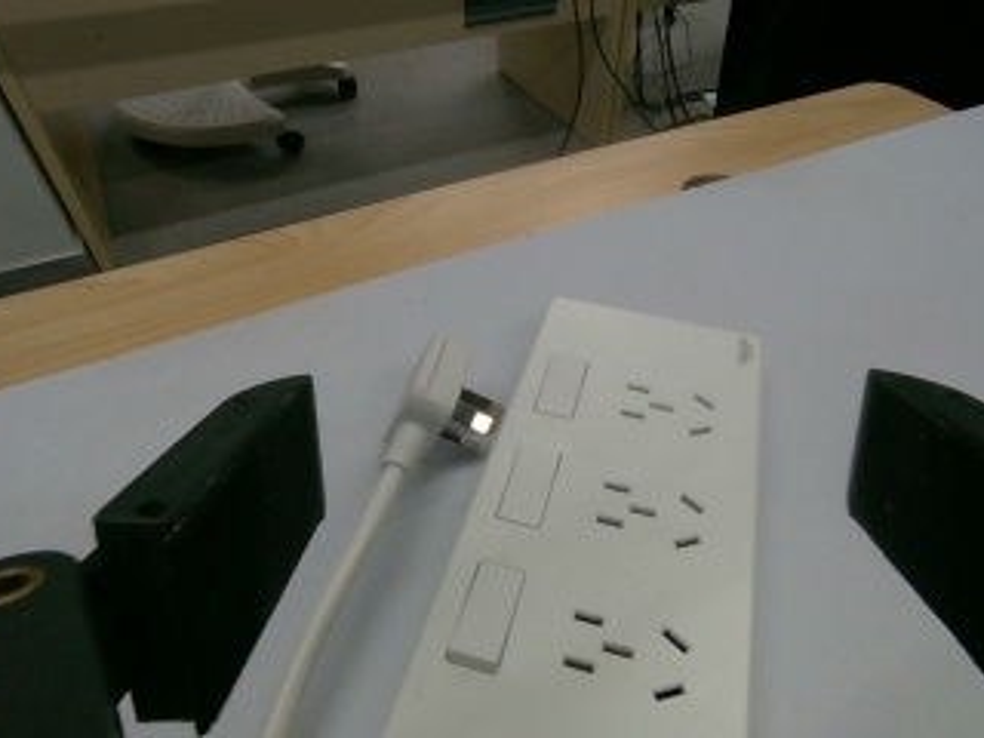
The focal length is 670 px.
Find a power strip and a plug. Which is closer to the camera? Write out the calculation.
Power strip: at (582, 641), depth ~ 17.5 cm
Plug: at (447, 413), depth ~ 22.3 cm
Depths: 17.5 < 22.3
Closer to the camera: power strip
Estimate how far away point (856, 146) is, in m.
0.419
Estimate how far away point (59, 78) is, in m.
1.051
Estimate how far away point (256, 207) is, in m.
1.454
